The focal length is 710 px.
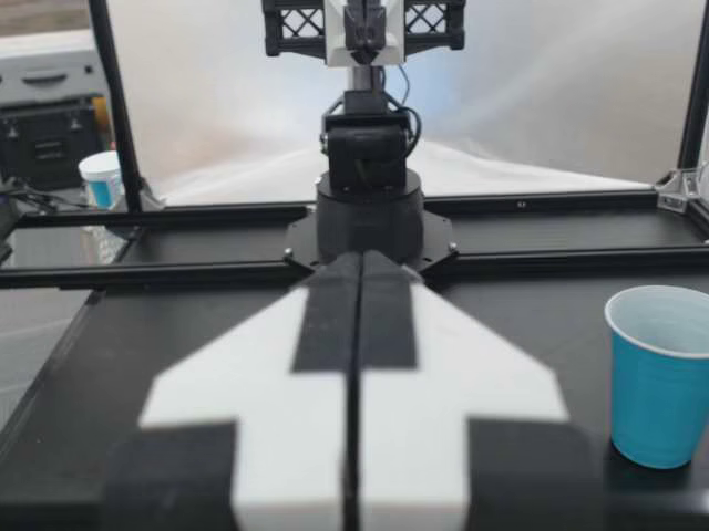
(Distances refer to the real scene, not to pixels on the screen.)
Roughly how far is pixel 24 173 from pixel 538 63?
9.778ft

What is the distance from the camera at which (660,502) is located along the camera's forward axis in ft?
1.663

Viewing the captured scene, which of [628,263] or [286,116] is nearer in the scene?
[628,263]

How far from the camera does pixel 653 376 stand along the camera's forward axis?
0.501m

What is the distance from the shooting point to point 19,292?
32.05 inches

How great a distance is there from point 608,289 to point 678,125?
1.183 feet

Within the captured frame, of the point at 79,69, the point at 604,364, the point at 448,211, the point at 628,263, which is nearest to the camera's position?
the point at 604,364

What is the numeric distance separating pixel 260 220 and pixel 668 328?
0.594 m

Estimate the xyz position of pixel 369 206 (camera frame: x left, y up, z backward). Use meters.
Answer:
(-0.020, 0.076, -0.772)

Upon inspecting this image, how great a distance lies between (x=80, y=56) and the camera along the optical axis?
3.136m

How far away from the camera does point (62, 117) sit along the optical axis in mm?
3235

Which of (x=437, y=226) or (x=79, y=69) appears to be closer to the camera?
(x=437, y=226)

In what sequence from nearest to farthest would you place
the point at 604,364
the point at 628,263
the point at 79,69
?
the point at 604,364, the point at 628,263, the point at 79,69

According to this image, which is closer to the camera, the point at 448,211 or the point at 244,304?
the point at 244,304

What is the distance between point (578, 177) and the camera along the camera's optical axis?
105.1cm

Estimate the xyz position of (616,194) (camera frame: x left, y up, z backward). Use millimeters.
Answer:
(-377, 116, -1003)

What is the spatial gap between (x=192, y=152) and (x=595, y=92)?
1.873 feet

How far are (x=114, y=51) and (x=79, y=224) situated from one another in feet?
0.810

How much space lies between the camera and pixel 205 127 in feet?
3.226

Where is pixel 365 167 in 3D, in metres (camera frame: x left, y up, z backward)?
(-0.015, 0.115, -0.750)

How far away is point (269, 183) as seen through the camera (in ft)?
3.361

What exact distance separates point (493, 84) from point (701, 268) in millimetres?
370

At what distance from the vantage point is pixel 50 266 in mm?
851
